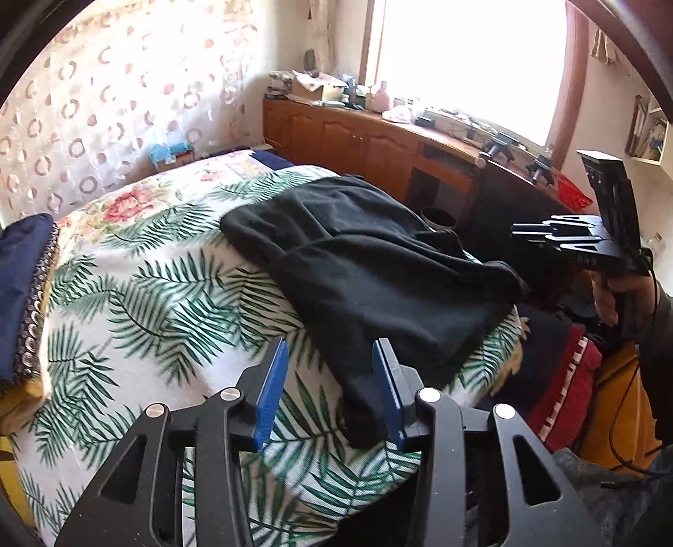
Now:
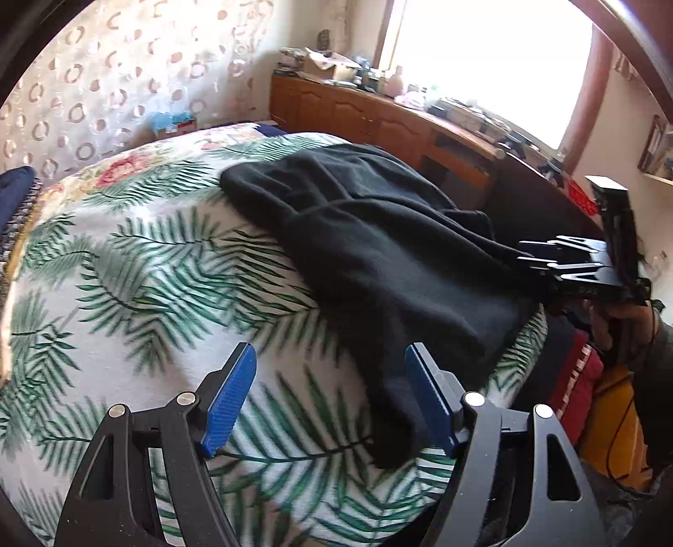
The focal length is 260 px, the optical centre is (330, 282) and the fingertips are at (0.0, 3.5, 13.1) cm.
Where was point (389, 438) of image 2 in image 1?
[359, 425]
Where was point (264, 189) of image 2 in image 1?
[257, 231]
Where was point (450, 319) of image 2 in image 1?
[408, 330]
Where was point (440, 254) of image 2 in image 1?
[404, 276]
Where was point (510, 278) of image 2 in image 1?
[472, 290]
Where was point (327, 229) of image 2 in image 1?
[306, 265]
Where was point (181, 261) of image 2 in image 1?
[195, 296]
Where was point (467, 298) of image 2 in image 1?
[429, 311]
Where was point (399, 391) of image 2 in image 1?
[363, 388]
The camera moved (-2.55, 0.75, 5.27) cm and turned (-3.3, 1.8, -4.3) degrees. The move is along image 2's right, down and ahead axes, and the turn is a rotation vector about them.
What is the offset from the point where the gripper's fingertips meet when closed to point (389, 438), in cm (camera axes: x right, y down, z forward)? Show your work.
In image 1: (359, 425)
Lens distortion: too large to triangulate
Estimated depth ≈ 13.0 cm
Right of the camera ≈ 3.5 cm
Down from the camera ≈ 9.2 cm
From the fingertips = (right, down, depth) - fingertips = (3.5, 9.2, 13.0) - (0.0, 3.5, 13.1) = (3.5, 5.7, -0.1) cm
Would closing now pinch that exact spot? no
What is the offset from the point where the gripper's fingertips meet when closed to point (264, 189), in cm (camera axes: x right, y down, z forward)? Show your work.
In image 1: (257, 231)
Lens distortion: too large to triangulate
Estimated depth ≈ 23.7 cm
Right of the camera ≈ -6.4 cm
Down from the camera ≈ -9.1 cm
From the fingertips = (right, down, depth) - fingertips = (-6.4, -9.1, 23.7) - (0.0, 3.5, 13.1) = (-6.4, -12.6, 10.6) cm
Would closing now pinch that exact spot? no
